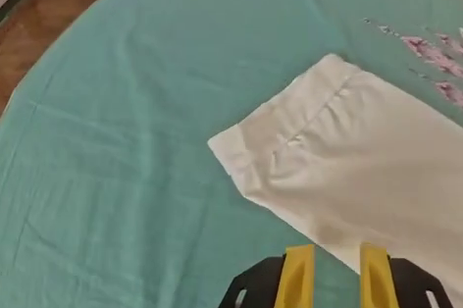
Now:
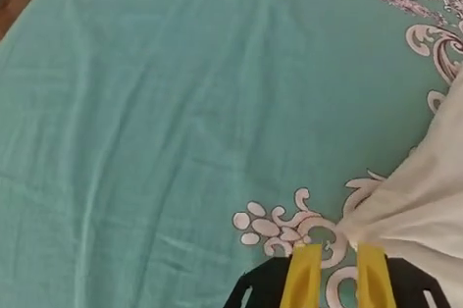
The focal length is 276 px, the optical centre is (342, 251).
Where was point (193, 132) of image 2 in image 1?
[280, 243]
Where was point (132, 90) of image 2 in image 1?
[208, 180]
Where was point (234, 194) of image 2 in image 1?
out of view
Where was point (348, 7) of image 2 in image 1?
[419, 108]
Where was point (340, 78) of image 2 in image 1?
[416, 193]
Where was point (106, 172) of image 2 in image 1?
[182, 271]
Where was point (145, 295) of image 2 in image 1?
out of view
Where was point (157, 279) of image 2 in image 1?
out of view
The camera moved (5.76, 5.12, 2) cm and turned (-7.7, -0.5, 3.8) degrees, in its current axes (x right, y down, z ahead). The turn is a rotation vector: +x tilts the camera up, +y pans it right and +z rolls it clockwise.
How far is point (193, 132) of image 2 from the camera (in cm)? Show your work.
Same point in image 1: (280, 243)
Lens distortion: too large to triangulate
Depth by eye ≈ 15.6 cm
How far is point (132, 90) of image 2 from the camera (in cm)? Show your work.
Same point in image 1: (208, 180)
Lens distortion: too large to triangulate
Depth by eye ≈ 14.3 cm
